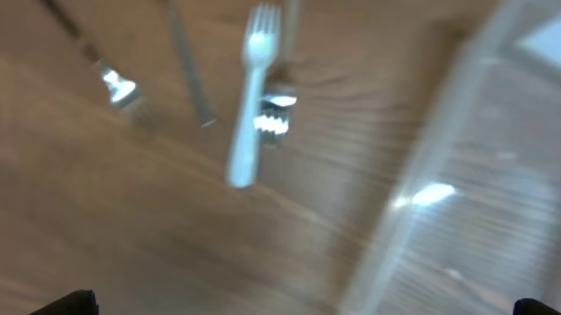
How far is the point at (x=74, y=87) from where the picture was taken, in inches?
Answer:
14.7 inches
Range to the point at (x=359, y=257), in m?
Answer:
0.369 meters
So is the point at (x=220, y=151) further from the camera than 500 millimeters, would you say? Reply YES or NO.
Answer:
NO
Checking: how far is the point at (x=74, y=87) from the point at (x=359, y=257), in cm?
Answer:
28.7 centimeters
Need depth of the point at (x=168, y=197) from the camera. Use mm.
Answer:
368 millimeters
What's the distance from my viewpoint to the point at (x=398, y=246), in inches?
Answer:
14.6 inches
